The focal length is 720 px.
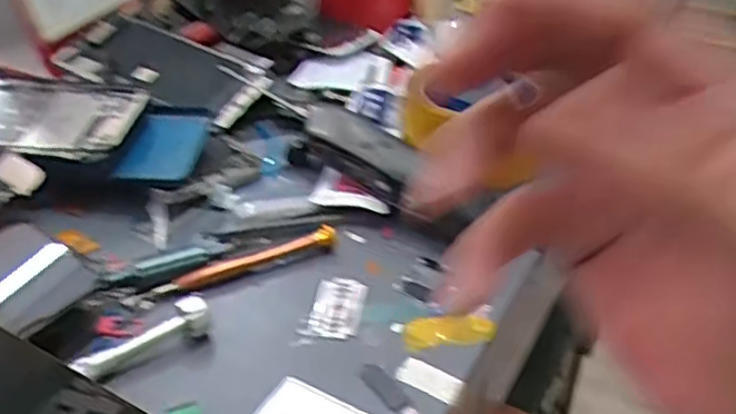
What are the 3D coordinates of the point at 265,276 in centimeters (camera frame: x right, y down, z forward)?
(-5.4, 3.6, 37.9)

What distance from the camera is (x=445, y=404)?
318 mm

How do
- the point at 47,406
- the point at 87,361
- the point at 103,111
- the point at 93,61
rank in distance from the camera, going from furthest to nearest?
the point at 93,61
the point at 103,111
the point at 87,361
the point at 47,406

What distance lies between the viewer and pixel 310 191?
43.4 cm

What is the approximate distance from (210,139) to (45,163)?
4.10 inches

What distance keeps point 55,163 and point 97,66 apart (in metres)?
0.144

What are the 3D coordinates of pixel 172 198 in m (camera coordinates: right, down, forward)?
(-0.115, -0.005, 0.427)

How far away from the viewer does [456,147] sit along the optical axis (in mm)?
205

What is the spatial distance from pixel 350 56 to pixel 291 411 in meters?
0.329

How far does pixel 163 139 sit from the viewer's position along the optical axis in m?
0.452

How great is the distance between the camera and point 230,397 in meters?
0.316

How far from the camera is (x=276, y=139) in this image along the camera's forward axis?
0.492 m

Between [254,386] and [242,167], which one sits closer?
[254,386]

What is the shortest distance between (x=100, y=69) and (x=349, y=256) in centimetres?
26.2

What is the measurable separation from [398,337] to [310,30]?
312 mm

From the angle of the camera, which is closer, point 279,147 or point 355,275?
point 355,275

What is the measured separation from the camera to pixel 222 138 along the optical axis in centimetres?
48.5

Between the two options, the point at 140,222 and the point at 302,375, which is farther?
the point at 140,222

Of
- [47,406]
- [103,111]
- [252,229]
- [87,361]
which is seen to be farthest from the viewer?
[103,111]

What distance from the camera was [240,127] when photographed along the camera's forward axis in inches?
20.33

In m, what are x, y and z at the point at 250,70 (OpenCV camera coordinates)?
(-0.086, -0.100, 0.530)

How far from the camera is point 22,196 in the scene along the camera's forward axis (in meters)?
0.400

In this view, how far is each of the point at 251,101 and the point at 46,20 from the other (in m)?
0.171
